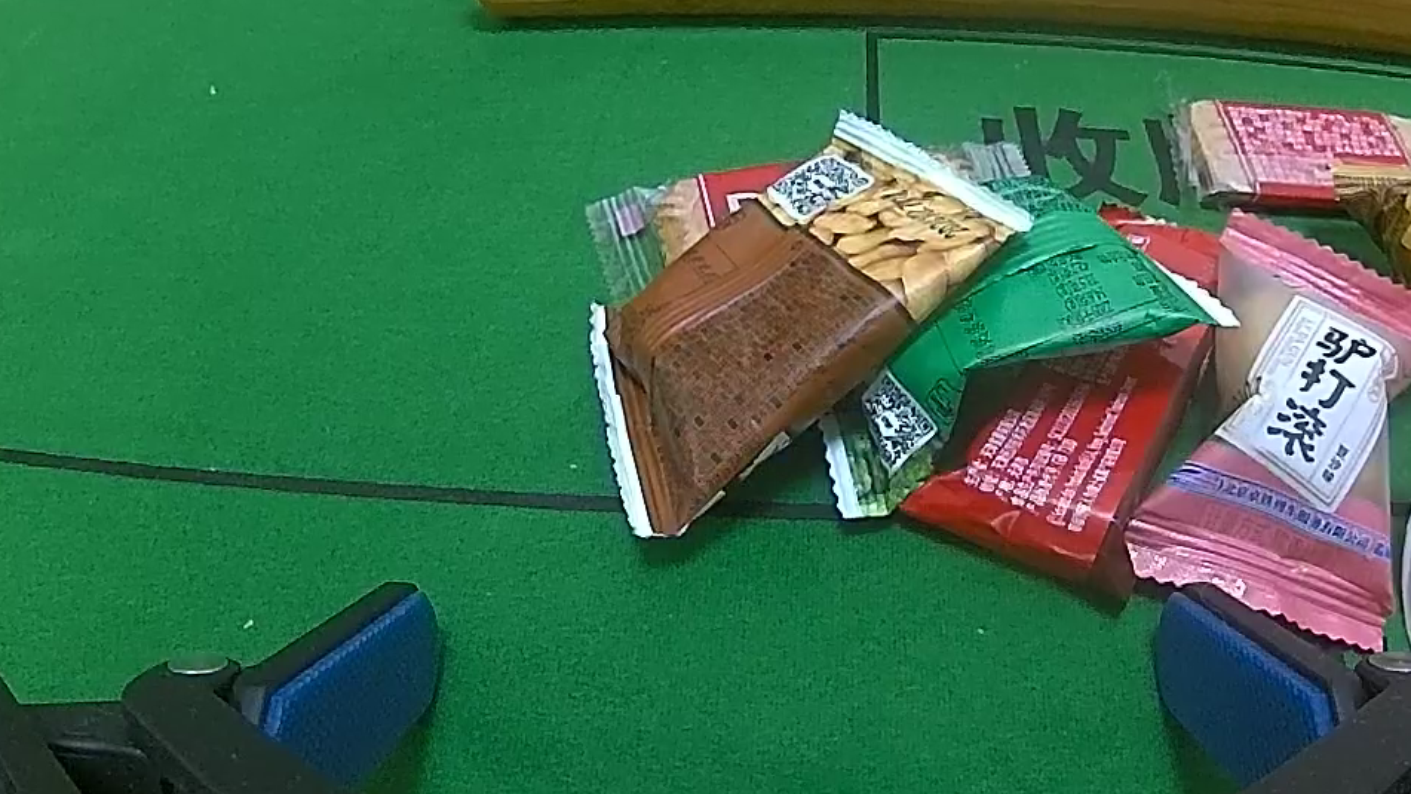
Prompt: If I put my fingers on the left side of the green packet at pixel (x=1071, y=288), from the camera's view, are they between the green packet at pixel (x=1071, y=288) and the brown foil almond packet at pixel (x=798, y=296)?
Response: Yes

Prompt: If the pink candy packet at pixel (x=1276, y=509) is going to bump into the brown foil almond packet at pixel (x=798, y=296) by moving sideways, it has to move which way in the picture, right or left?
Response: Left

Prompt: Which side edge of the image is the green packet at pixel (x=1071, y=288) not close to, left or right?
Response: Left

Prompt: If you read the image row by row starting at the top edge, which of the pink candy packet at pixel (x=1276, y=509) or the green packet at pixel (x=1071, y=288) comes up first?
Response: The green packet

